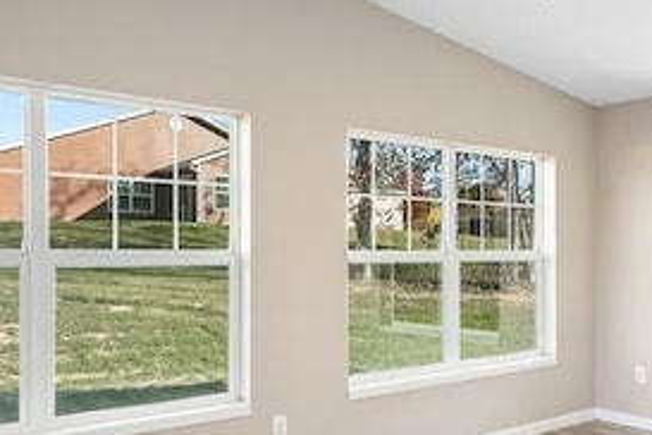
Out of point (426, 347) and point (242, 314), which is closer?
point (242, 314)

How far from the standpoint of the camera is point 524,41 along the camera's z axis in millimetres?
4548

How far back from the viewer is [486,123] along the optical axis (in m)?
4.92

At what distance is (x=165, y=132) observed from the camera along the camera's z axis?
3.96m

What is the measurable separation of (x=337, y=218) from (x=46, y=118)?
150 cm

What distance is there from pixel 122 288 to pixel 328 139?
52.3 inches

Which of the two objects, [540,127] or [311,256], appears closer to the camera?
[311,256]

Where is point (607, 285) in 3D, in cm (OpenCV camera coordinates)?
(217, 52, 540)

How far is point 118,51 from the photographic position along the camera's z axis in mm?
3724

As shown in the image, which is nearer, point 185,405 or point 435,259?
point 185,405

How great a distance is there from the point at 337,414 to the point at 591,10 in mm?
2663

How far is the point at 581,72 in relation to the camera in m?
4.88

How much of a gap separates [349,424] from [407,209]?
1.38 meters

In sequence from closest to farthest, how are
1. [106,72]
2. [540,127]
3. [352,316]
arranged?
[106,72] < [352,316] < [540,127]

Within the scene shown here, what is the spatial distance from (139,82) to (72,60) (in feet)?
0.96

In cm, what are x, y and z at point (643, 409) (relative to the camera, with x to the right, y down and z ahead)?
(233, 141, 505)

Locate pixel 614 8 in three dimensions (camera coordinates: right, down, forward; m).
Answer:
(1.56, -1.14, 3.85)

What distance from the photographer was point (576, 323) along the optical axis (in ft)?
17.6

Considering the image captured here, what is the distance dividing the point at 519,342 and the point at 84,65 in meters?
3.32

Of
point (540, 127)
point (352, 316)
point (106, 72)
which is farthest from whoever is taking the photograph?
point (540, 127)

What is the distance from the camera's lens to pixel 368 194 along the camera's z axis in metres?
4.55

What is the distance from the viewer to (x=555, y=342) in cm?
525

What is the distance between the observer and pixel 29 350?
11.7 ft
